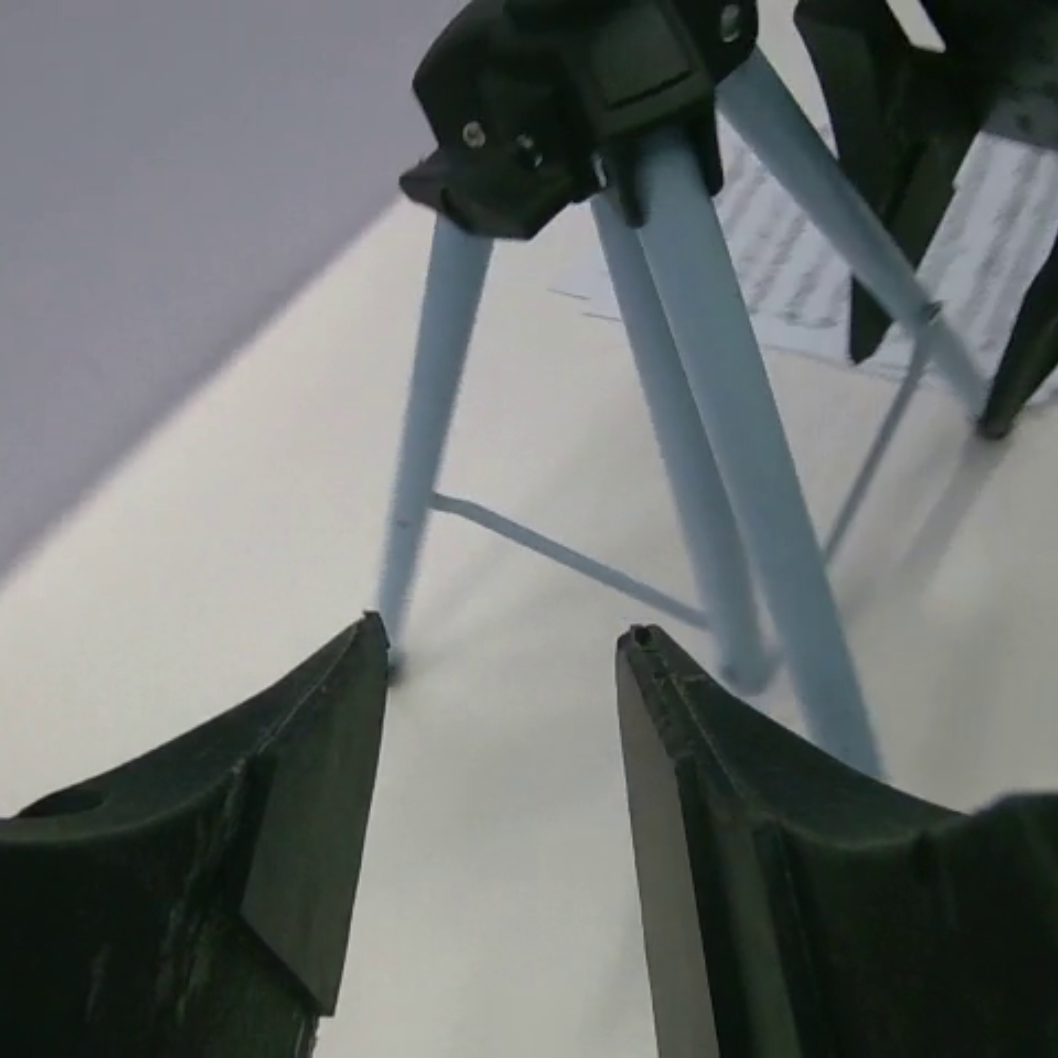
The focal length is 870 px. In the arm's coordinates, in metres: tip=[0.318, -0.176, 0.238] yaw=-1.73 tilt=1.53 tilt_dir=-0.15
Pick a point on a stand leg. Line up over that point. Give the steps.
Stand leg: at (682, 236)
Where the gripper would land: (671, 942)
Gap right in the picture ≈ 0.039 m
Gap up in the picture ≈ 0.054 m
Picture right, in the arm's axes = (cos(yaw), sin(yaw)) = (cos(-1.73), sin(-1.73)) = (-0.159, -0.987)
Picture up, in the arm's axes = (-sin(yaw), cos(yaw)) = (0.987, -0.159)
Move = gap right * picture right + gap up * picture up = 0.039 * (-0.159, -0.987) + 0.054 * (0.987, -0.159) = (0.047, -0.047) m
Target = tip + move = (0.318, -0.176) + (0.047, -0.047) = (0.365, -0.223) m
Length of the move = sqrt(0.047^2 + (-0.047)^2) = 0.066 m
Lined up to begin with (within 0.02 m)? 0.066 >= 0.02, so no
